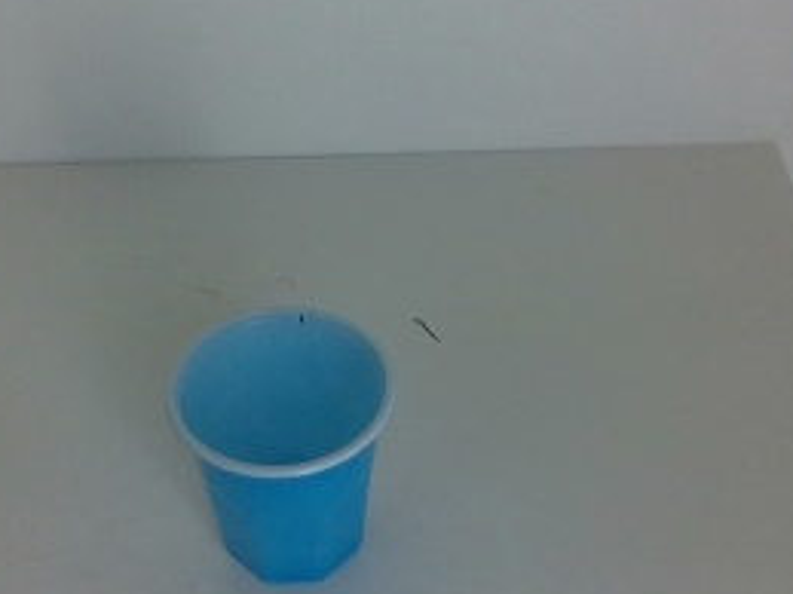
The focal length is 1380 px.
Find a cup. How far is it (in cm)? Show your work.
Position in the image: (283, 378)
Edge pixels: (281, 310), (281, 583)
Span in the image = 583 - 310 = 273 px
Real span ≈ 9.3 cm
Depth = focal length × real span / span in the image = 1380 × 9.3 / 273 = 47.0 cm
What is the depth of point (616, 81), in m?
0.620
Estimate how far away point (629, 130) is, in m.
0.640
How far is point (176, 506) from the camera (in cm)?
49.8
